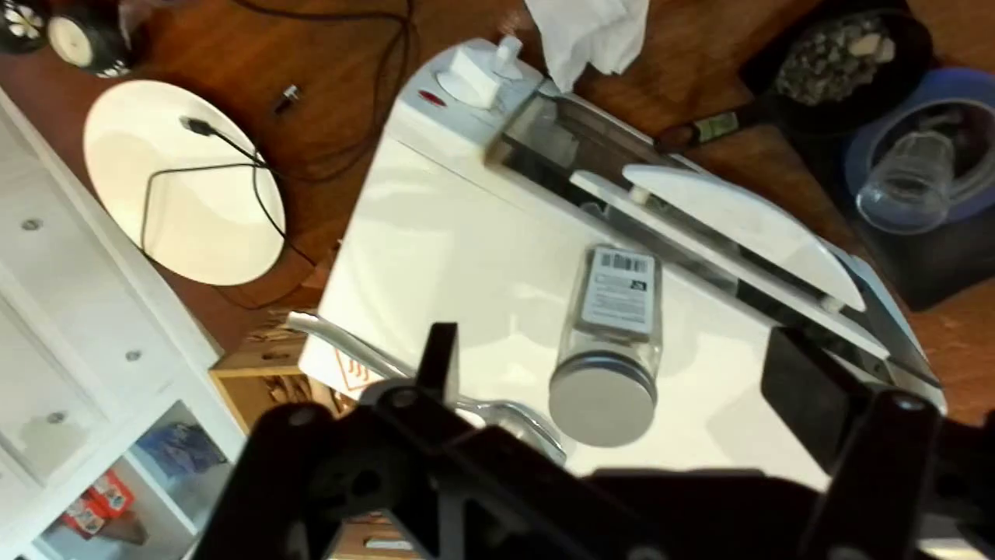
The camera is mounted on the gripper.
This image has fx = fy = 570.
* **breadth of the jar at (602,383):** 4.2 cm
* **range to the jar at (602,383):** 22.3 cm
